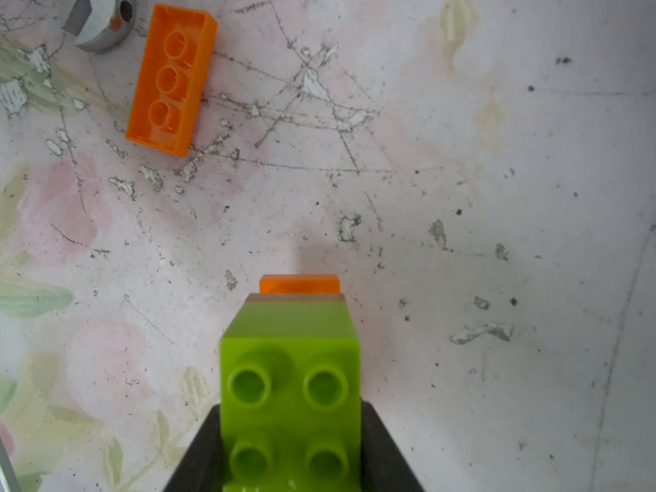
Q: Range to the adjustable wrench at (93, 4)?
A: 15.8 centimeters
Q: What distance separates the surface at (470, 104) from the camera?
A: 14.4 centimeters
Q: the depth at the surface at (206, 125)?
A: 16.5 centimeters
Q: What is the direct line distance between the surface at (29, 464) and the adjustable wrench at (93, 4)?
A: 26.3 centimeters
